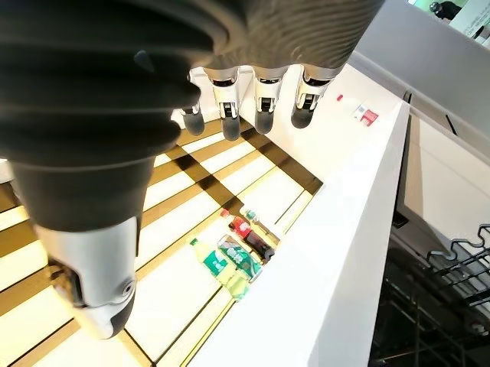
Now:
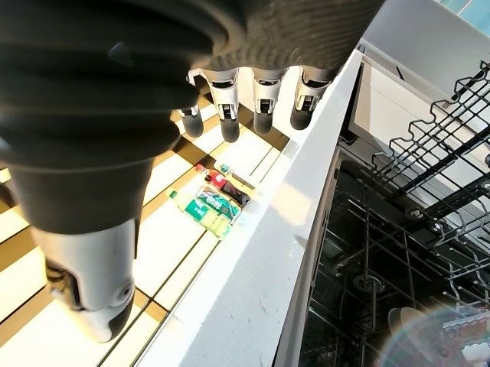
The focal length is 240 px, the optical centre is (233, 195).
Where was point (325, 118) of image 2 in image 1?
[371, 210]
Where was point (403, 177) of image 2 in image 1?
[468, 286]
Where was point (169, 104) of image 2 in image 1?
on the gripper
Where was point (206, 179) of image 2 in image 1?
[230, 226]
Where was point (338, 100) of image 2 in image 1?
[385, 179]
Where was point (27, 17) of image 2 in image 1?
on the gripper
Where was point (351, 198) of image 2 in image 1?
[396, 291]
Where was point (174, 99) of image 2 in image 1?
on the gripper
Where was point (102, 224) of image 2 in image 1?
on the gripper
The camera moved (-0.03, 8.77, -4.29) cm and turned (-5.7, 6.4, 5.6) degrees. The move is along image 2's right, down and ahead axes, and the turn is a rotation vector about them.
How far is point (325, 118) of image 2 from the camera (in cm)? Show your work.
In image 1: (371, 210)
Lens distortion: small
Corrected for the turn = (371, 210) rotated by (5.7, -6.4, -5.6) degrees = (337, 174)
Disparity in y = 174 - 118 = 56 px
Pixels from centre = 174 - 195 = -21 px
Depth = (focal length * move down - pixels from centre * move ahead) / disparity = (240 * 8.77 - (-21) * (-4.29)) / 56 = (2104.8 - 90.09) / 56 = 2014.71 / 56 = 36.0 cm
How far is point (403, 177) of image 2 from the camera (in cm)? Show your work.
In image 1: (468, 286)
Lens distortion: small
Corrected for the turn = (468, 286) rotated by (5.7, -6.4, -5.6) degrees = (421, 233)
Disparity in y = 233 - 177 = 56 px
Pixels from centre = 233 - 195 = 38 px
Depth = (focal length * move down - pixels from centre * move ahead) / disparity = (240 * 8.77 - 38 * (-4.29)) / 56 = (2104.8 - (-163.02)) / 56 = 2267.82 / 56 = 40.5 cm
